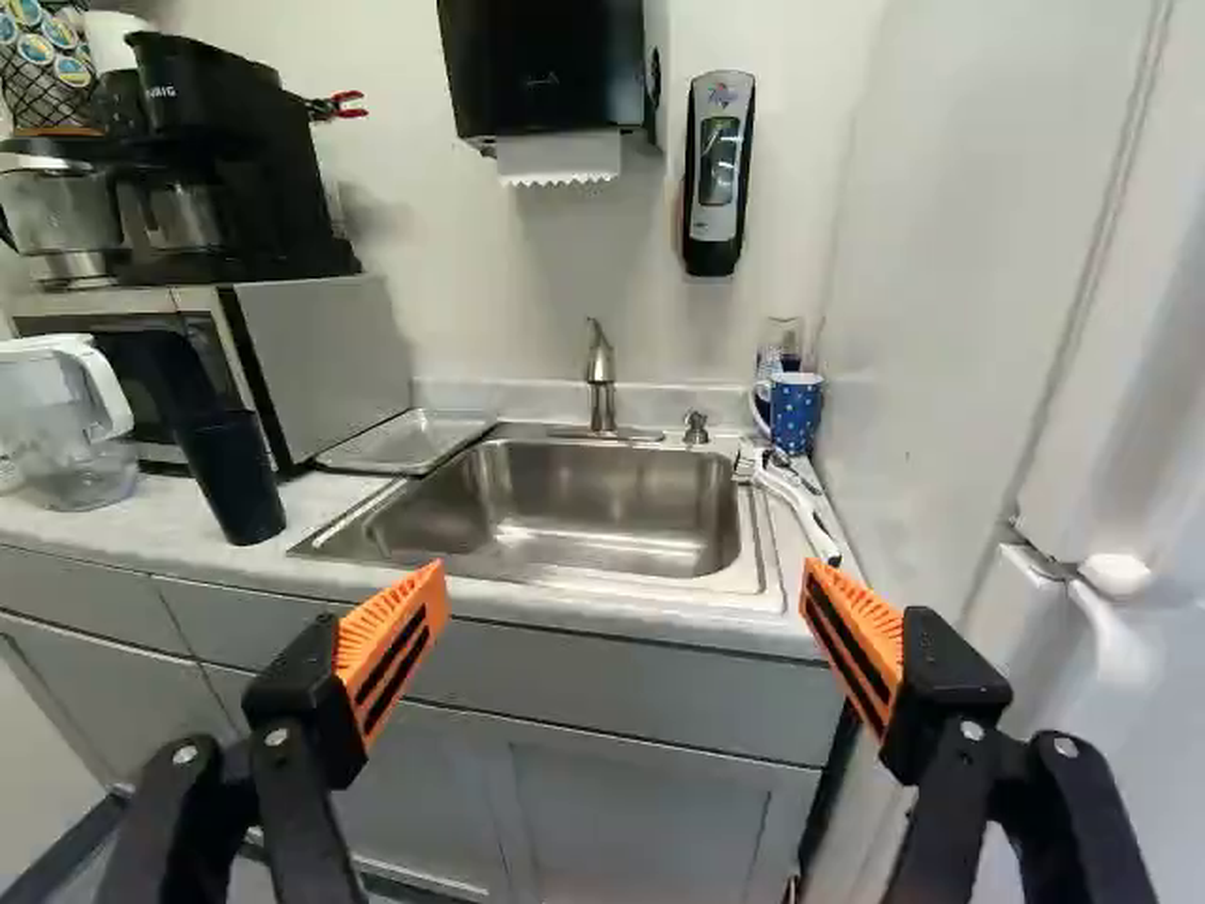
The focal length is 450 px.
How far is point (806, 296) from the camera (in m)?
0.847
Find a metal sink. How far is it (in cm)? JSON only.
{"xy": [599, 515], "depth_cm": 96.0}
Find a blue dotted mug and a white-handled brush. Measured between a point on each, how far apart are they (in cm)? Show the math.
Blue dotted mug: at (791, 417), depth ≈ 79.5 cm
White-handled brush: at (801, 501), depth ≈ 63.0 cm
Difference across the image ≈ 14.7 cm
Depth difference = 79.5 - 63.0 = 16.5 cm
Total distance = √(difference across the image² + depth difference²) = √(14.7² + 16.5²) = 22.1 cm
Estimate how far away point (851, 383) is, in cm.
62.6
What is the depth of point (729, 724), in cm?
51.3
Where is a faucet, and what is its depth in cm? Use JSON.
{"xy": [599, 383], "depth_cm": 92.1}
